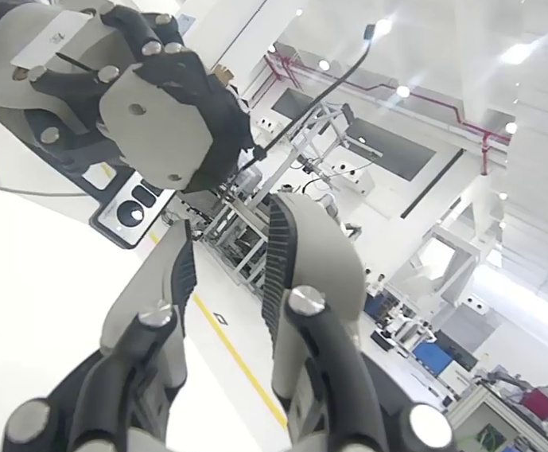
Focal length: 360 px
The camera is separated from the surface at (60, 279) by 0.450 m.
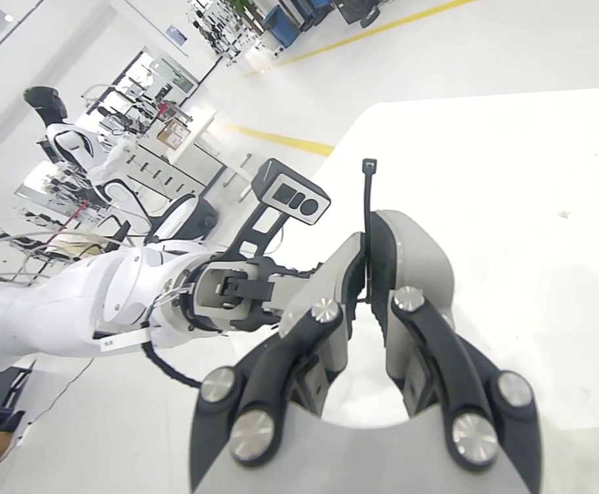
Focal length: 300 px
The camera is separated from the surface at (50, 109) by 2.522 m.
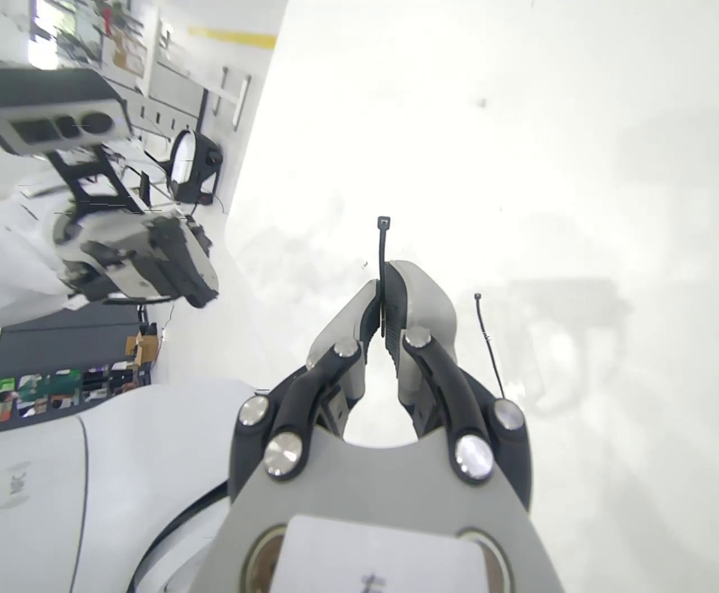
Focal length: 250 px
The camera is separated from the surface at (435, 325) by 0.096 m.
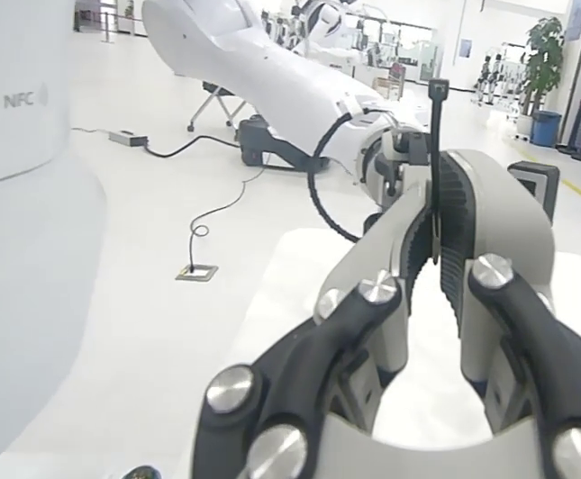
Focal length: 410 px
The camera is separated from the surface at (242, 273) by 1.933 m.
